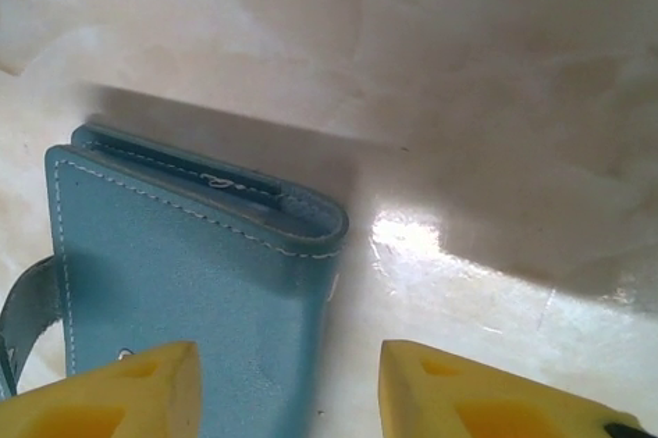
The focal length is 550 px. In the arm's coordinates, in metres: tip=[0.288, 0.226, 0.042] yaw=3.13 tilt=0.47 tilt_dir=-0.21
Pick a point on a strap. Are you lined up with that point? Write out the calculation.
Strap: pixel (31, 307)
Spot straight below the gripper: (322, 321)
Offset right in the image: about -0.082 m
Offset up in the image: about -0.021 m (measured in the arm's xy plane; from this camera angle, the point appears above the landing spot)
Image right, in the arm's axes = (cos(yaw), sin(yaw)) = (cos(3.13), sin(3.13)) = (-1.000, 0.012)
Image up, in the arm's axes = (-sin(yaw), cos(yaw)) = (-0.012, -1.000)
Move = offset right * image right + offset up * image up = -0.082 * (-1.000, 0.012) + (-0.021) * (-0.012, -1.000) = (0.082, 0.020) m
Target = tip + move = (0.288, 0.226) + (0.082, 0.020) = (0.370, 0.246) m
Length of the move = sqrt(0.082^2 + 0.020^2) = 0.084 m
Lined up (within 0.02 m)? 0.084 >= 0.02, so no
